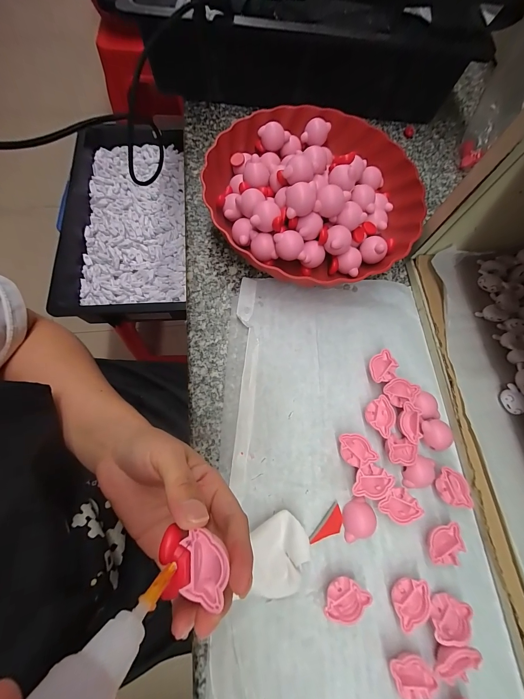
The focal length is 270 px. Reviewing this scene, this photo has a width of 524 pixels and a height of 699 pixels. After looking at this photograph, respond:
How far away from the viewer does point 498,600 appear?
23.2cm

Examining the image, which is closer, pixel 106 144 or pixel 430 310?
pixel 430 310

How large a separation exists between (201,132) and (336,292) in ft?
0.99

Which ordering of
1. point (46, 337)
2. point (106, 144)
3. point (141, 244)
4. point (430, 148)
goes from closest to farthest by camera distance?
point (46, 337) < point (430, 148) < point (141, 244) < point (106, 144)

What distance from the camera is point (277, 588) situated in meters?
0.21

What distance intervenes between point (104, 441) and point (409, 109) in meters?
0.57

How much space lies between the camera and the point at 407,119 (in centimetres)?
41.8

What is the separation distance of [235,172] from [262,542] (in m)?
0.38

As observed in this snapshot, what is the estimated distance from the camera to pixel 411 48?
1.111ft

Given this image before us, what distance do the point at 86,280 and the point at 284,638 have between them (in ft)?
1.97

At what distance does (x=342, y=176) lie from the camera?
287mm

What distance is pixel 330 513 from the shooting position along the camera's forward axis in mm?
238

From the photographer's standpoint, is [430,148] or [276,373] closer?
[276,373]

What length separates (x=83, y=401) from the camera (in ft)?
0.74

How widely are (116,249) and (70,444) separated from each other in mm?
462

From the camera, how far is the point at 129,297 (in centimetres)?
52.6

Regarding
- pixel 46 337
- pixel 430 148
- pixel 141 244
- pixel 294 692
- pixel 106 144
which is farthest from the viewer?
pixel 106 144

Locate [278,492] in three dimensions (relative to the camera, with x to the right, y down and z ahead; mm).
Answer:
(15, 126, 242)

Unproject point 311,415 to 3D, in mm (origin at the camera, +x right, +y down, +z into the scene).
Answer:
(48, 64, 266)

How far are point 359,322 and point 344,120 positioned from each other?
0.26 meters

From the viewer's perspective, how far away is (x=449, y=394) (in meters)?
0.27

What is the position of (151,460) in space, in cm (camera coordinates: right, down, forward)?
(-6.7, 6.7, 16.6)

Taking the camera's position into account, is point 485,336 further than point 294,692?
Yes
